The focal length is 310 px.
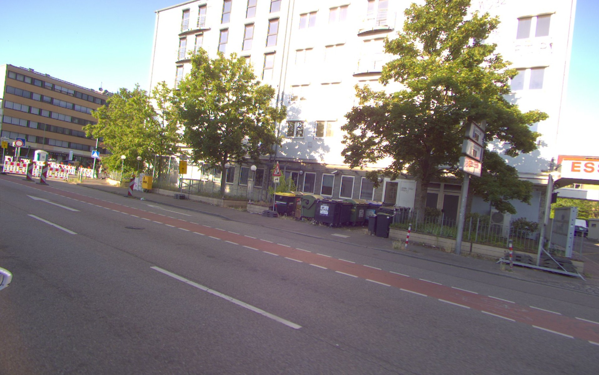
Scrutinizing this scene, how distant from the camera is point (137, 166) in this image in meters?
29.3

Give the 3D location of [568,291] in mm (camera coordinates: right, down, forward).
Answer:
(7111, 2437, 8192)

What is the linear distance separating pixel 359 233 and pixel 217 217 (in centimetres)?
697

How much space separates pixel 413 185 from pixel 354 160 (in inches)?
227

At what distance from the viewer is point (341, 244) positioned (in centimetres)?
1162

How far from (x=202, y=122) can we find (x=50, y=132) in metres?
68.6

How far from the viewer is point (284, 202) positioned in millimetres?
17853

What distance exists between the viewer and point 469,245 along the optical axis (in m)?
12.1

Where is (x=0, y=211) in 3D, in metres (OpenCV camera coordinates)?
(-8.18, 0.41, 8.38)

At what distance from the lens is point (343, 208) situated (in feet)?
52.5

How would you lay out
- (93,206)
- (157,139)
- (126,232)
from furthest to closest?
1. (157,139)
2. (93,206)
3. (126,232)

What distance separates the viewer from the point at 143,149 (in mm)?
25047

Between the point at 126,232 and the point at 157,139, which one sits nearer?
the point at 126,232

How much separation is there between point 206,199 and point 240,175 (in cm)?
658

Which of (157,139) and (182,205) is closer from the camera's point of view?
(182,205)

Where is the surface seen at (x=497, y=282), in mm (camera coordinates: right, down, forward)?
(5215, 2208, 8174)

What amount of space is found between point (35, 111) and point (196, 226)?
7646cm

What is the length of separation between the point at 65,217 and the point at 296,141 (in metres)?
17.2

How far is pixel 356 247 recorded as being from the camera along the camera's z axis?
11177 millimetres

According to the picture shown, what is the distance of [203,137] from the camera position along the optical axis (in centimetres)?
1943

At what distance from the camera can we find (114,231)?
787cm

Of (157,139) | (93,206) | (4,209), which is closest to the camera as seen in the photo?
(4,209)

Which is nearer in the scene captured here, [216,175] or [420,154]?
[420,154]
